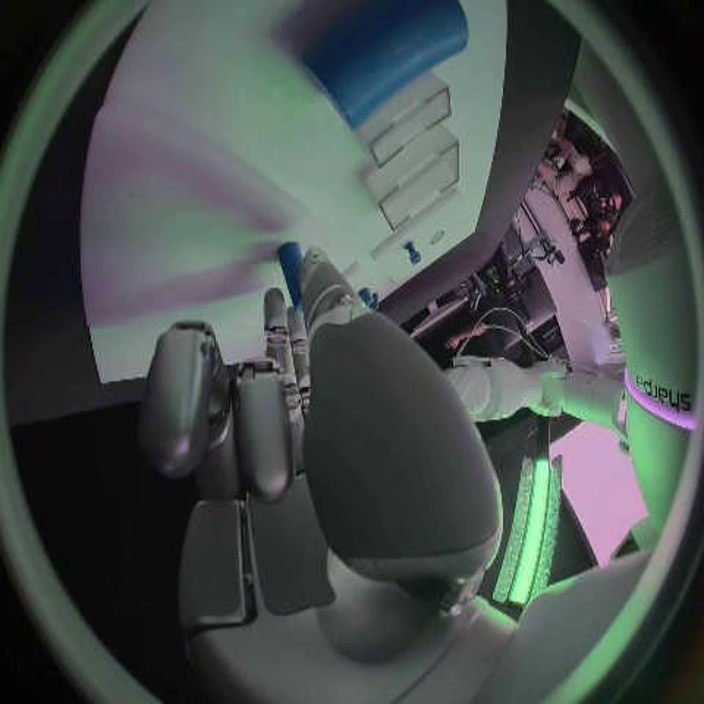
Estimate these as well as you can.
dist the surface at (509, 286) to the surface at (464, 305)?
112.9 centimetres
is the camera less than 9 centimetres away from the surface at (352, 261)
Nope
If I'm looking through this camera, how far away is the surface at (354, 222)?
15.5 centimetres
